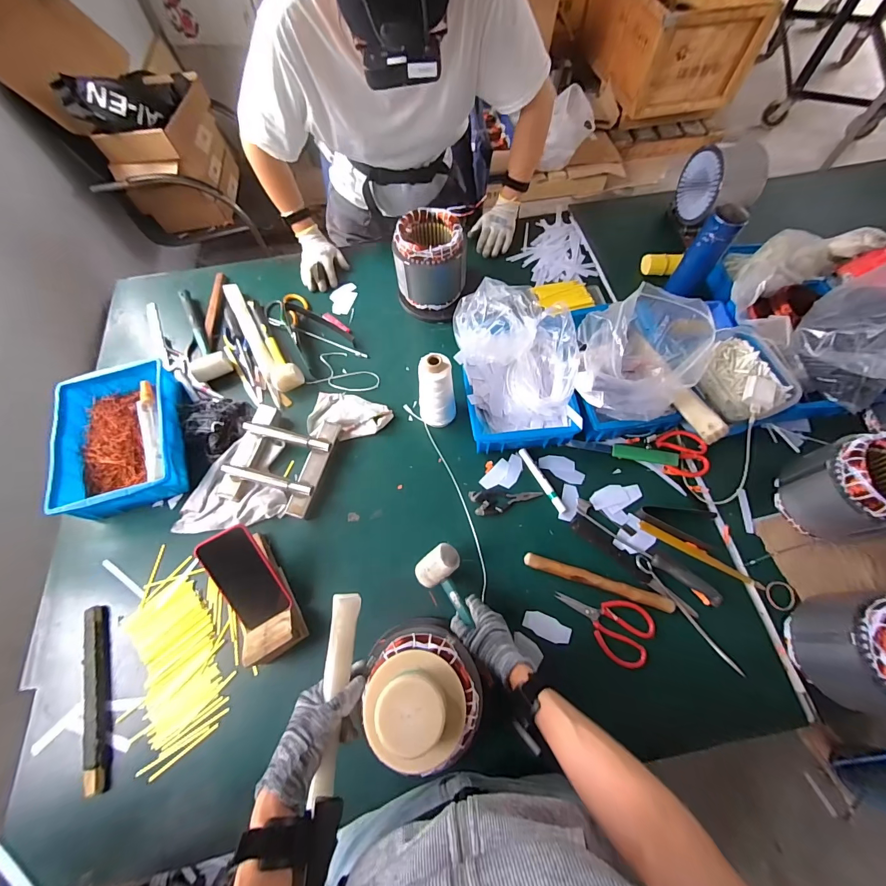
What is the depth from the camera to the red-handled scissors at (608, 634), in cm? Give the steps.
Edges: (563, 593), (629, 670)
Physical size across the line of sight ~ 16.7 cm
Apparent size = sqrt((629 - 563)**2 + (670 - 593)**2) = 101 px
Focal length ~ 390 px
Distance from the camera = focal length * physical size / apparent size = 390 * 16.7 / 101 = 64.5 cm
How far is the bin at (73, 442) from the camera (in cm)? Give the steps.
Edges: (115, 367), (115, 514)
Physical size across the line of sight ~ 28.7 cm
Apparent size = 514 - 367 = 147 px
Distance from the camera = focal length * physical size / apparent size = 390 * 28.7 / 147 = 76.1 cm
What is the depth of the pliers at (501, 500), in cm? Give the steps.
Edges: (474, 504), (541, 493)
Physical size across the line of sight ~ 12.9 cm
Apparent size = sqrt((541 - 474)**2 + (504 - 493)**2) = 68 px
Distance from the camera = focal length * physical size / apparent size = 390 * 12.9 / 68 = 74.0 cm
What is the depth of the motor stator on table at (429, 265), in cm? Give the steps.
Edges: (429, 208), (429, 321)
Physical size across the line of sight ~ 25.6 cm
Apparent size = 321 - 208 = 113 px
Distance from the camera = focal length * physical size / apparent size = 390 * 25.6 / 113 = 88.4 cm
